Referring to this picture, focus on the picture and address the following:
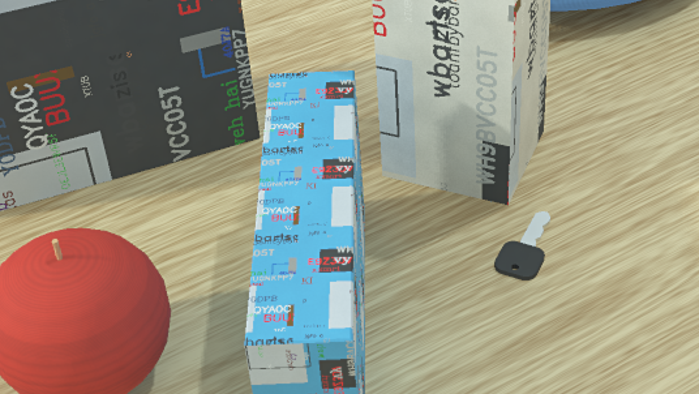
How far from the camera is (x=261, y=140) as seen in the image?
72.1 cm

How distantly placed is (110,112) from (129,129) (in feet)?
0.053

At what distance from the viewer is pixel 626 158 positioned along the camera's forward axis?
2.262ft

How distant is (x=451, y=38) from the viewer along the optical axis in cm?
60.9

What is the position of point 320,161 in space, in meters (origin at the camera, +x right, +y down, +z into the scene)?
(-0.013, -0.016, 0.561)

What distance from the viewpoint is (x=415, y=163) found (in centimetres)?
67.4

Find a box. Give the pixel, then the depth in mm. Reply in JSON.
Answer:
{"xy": [309, 283], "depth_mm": 505}

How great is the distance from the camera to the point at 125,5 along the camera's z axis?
637 millimetres

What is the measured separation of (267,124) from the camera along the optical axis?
1.911 feet

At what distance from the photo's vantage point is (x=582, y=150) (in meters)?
0.697

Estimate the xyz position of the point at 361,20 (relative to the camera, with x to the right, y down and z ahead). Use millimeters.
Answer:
(8, -113, 804)

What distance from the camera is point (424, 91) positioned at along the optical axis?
638 mm

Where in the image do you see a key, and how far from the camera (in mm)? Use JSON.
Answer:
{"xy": [523, 252], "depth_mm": 636}
